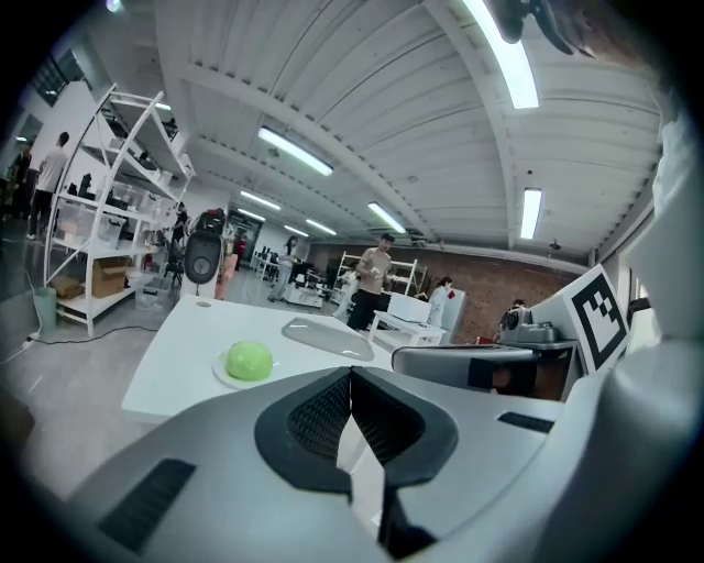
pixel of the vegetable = (250, 360)
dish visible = Y.
